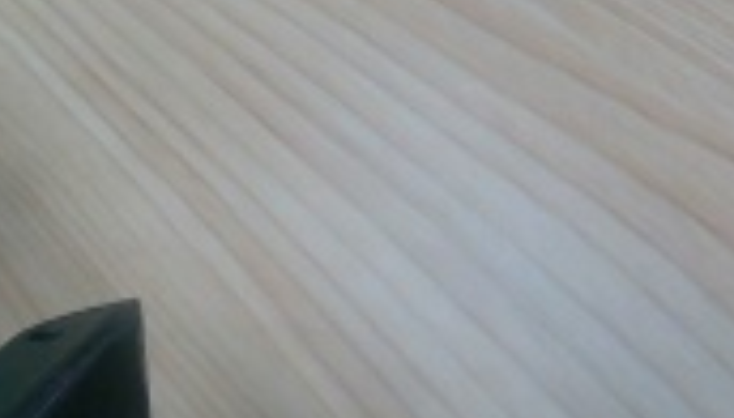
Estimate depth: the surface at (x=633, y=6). 17.6 centimeters
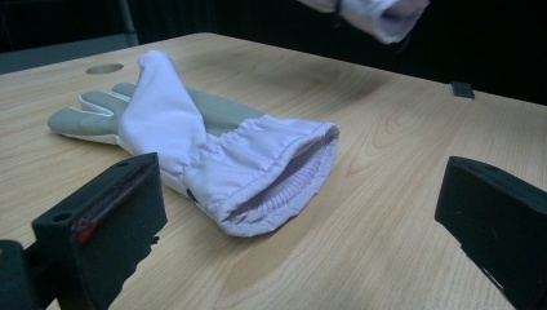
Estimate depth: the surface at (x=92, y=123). 22.9 centimeters
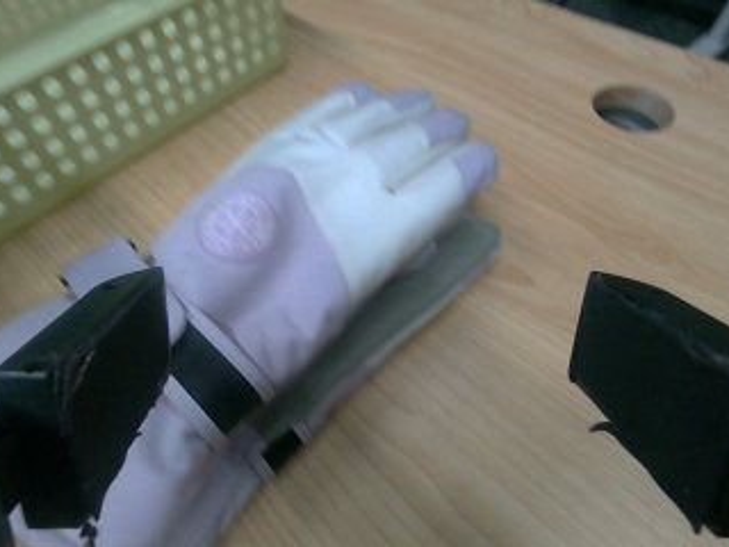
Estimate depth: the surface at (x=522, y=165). 31.1 centimeters
